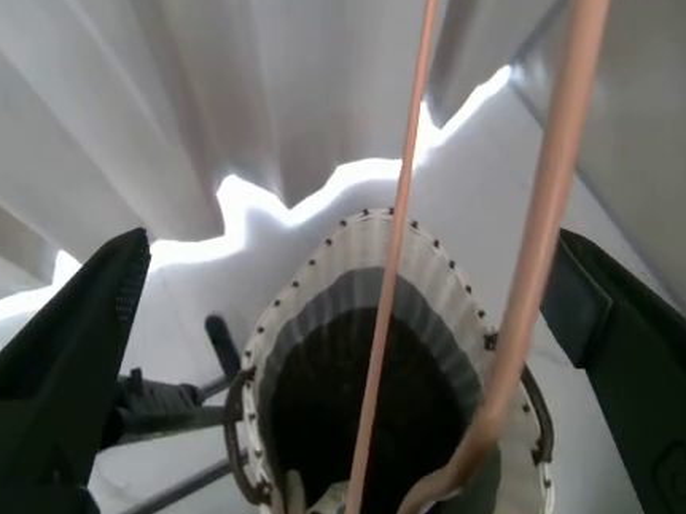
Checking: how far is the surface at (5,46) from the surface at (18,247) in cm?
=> 45.9
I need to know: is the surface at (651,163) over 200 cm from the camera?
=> no
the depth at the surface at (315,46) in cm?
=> 71.5
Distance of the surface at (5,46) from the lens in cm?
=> 48.0
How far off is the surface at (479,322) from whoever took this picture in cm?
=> 62.0
